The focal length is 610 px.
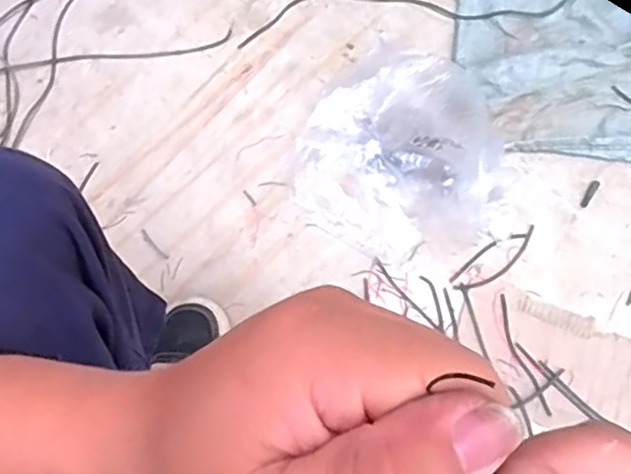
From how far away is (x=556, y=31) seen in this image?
33.50 inches

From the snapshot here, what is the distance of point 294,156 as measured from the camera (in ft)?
2.561

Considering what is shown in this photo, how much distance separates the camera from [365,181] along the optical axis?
773mm

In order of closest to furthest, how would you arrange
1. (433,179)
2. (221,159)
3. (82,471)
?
(82,471) < (433,179) < (221,159)

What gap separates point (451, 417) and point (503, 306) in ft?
2.100

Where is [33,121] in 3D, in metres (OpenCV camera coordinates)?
(-0.389, -0.159, 0.837)

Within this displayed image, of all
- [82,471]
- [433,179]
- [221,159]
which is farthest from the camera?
[221,159]

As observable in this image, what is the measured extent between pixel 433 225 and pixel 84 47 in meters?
0.552

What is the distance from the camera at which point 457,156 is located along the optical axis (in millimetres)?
695

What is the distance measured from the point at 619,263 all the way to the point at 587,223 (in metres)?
0.061

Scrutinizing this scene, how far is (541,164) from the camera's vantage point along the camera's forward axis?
80.3cm

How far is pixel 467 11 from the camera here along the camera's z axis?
869mm

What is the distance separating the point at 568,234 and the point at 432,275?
181 millimetres

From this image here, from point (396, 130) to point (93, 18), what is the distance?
484mm

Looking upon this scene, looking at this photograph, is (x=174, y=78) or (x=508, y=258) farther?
(x=174, y=78)

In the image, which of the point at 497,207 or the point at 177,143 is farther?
the point at 177,143

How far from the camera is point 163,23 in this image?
2.872ft

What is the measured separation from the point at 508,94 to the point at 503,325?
302 millimetres

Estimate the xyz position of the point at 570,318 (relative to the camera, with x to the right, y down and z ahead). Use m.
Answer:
(0.307, 0.098, 0.742)

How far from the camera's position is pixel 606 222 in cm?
77.8

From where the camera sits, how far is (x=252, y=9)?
873 mm

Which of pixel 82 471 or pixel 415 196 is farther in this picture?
pixel 415 196

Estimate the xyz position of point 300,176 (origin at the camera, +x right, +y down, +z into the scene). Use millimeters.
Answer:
(-20, -77, 781)
